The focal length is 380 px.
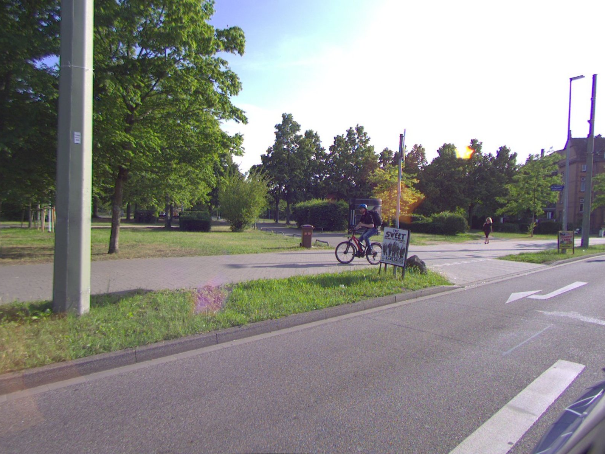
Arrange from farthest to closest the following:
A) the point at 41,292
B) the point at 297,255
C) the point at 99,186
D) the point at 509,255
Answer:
the point at 509,255
the point at 99,186
the point at 297,255
the point at 41,292

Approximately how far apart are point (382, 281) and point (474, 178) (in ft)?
200

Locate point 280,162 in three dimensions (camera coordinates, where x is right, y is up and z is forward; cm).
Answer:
(-298, 813, 4899)

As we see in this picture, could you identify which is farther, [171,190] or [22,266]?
[171,190]

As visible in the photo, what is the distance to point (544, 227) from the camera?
55.0 metres

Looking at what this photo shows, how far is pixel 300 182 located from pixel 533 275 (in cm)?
3756

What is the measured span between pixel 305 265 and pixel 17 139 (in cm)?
790

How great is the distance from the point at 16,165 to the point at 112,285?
197 inches

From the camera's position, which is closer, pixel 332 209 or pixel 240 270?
pixel 240 270

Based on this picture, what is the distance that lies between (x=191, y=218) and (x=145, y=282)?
65.8 feet

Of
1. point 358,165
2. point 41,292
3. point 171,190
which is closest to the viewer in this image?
point 41,292

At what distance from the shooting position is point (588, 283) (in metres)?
10.4

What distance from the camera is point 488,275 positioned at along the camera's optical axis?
1099cm

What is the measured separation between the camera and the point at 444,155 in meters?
55.3

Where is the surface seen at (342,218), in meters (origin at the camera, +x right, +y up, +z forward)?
(3.37, 0.67, 32.70)

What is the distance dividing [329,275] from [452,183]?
50.5 metres

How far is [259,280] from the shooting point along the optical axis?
25.1 ft

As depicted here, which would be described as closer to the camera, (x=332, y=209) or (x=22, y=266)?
(x=22, y=266)

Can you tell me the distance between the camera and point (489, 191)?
2113 inches

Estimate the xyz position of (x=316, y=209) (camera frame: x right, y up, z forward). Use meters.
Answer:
(1.18, 1.47, 32.15)

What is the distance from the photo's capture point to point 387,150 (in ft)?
175

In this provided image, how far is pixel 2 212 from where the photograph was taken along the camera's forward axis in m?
9.18

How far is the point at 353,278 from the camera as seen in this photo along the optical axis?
8.47 m
